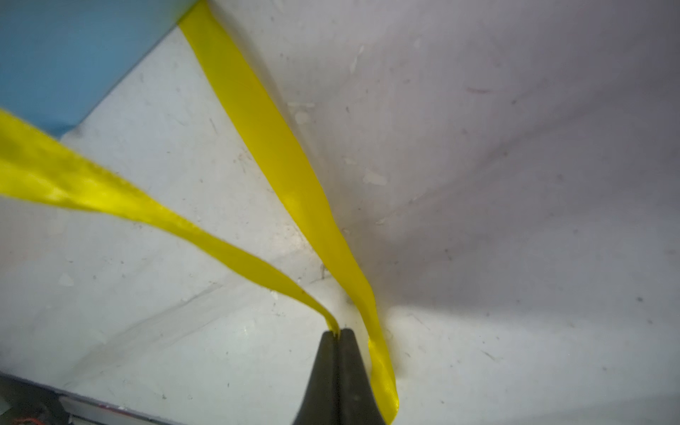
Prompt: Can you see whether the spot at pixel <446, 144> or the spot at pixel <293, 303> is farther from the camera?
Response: The farther one is the spot at pixel <293, 303>.

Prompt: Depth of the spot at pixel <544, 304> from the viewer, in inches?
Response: It's roughly 3.7 in from the lens.

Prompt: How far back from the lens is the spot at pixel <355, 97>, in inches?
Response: Its depth is about 3.4 in.

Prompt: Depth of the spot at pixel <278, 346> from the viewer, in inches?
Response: About 5.4 in.

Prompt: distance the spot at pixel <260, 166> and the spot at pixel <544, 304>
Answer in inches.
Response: It comes to 5.0 in.

